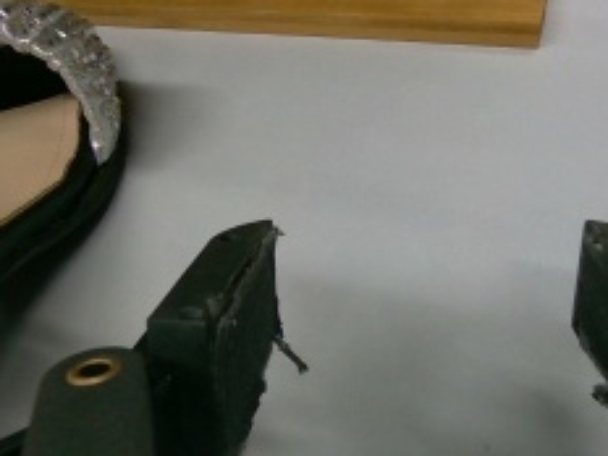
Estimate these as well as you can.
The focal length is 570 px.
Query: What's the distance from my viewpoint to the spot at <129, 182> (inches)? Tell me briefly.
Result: The spot at <129, 182> is at a depth of 7.4 in.
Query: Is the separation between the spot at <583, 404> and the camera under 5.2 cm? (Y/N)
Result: N
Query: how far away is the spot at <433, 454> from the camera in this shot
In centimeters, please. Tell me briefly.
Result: The spot at <433, 454> is at a depth of 11.2 cm.
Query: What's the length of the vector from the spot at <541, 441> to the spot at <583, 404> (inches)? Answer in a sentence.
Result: In the real scene, the spot at <541, 441> and the spot at <583, 404> are separated by 0.5 in, point to point.
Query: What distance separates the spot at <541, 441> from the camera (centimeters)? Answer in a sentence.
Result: The camera sees the spot at <541, 441> at a depth of 10.8 cm.
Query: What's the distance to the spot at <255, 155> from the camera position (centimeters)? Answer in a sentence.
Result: The camera is separated from the spot at <255, 155> by 18.1 cm.
